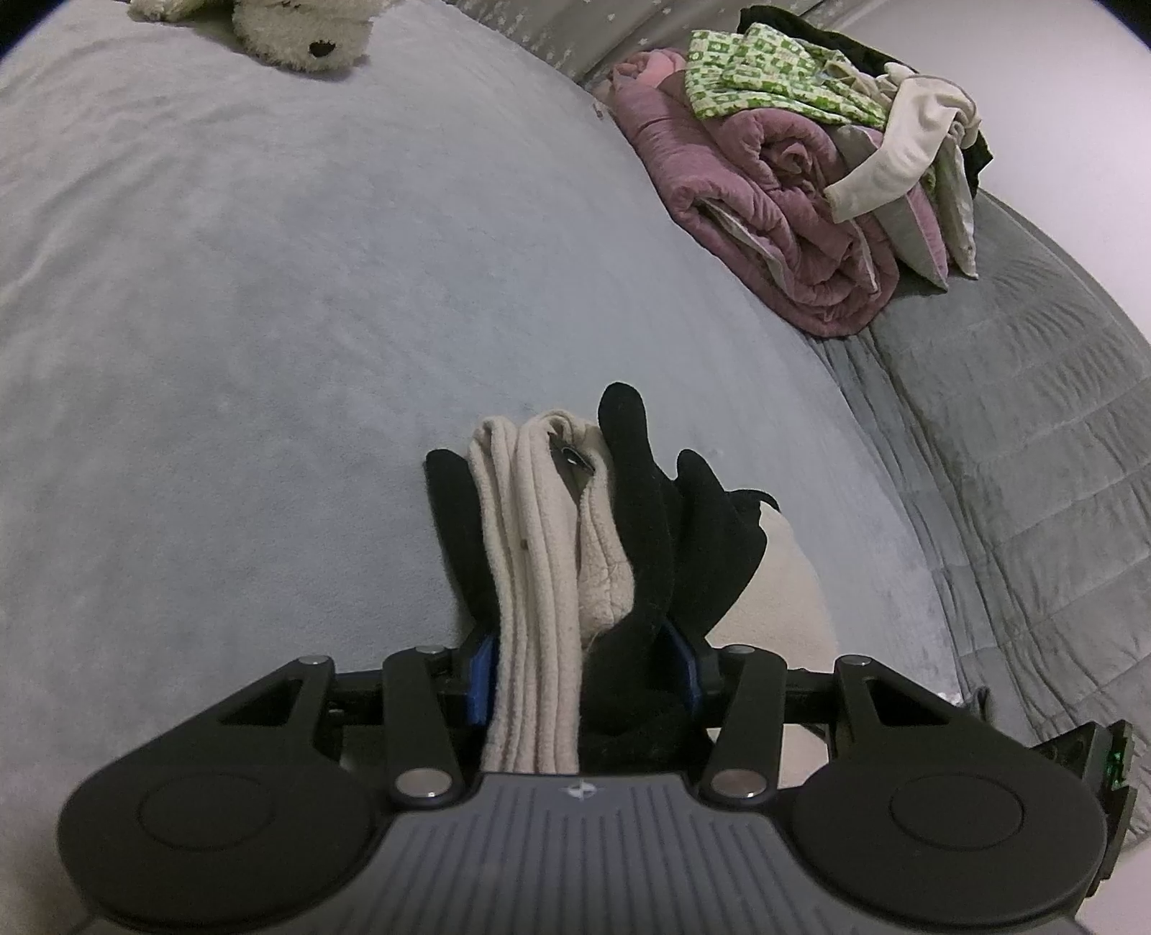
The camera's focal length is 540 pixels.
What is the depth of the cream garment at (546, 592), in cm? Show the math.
Real size ≈ 3.4 cm
Opposite edges: (497, 594), (633, 589)
Size in pixels = √((633 - 497)² + (594 - 589)²) = 136 px
Depth = focal length × real size / size in pixels = 540 × 3.4 / 136 = 13.5 cm
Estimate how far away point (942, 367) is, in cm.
81.7
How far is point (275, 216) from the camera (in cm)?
18.1
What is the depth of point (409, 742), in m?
0.067
